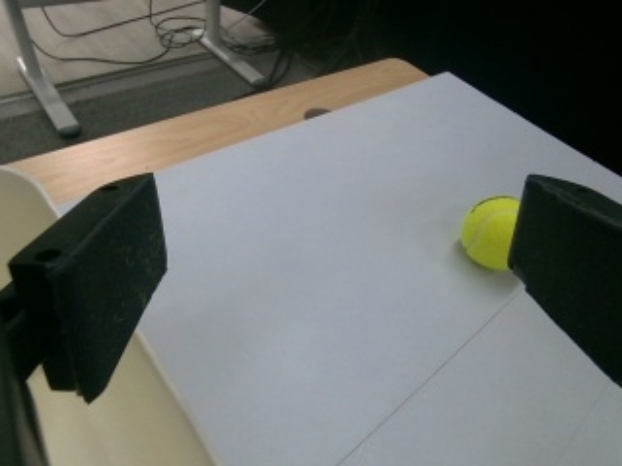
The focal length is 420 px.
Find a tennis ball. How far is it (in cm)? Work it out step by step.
Pixel: (490, 220)
Edges: (480, 264), (494, 196)
Size in pixels = √((494 - 480)² + (264 - 196)²) = 69 px
Real size ≈ 6.1 cm
Depth = focal length · real size / size in pixels = 420 · 6.1 / 69 = 37.1 cm
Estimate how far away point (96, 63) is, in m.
1.797
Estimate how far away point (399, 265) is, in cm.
37.8
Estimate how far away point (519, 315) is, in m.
0.362
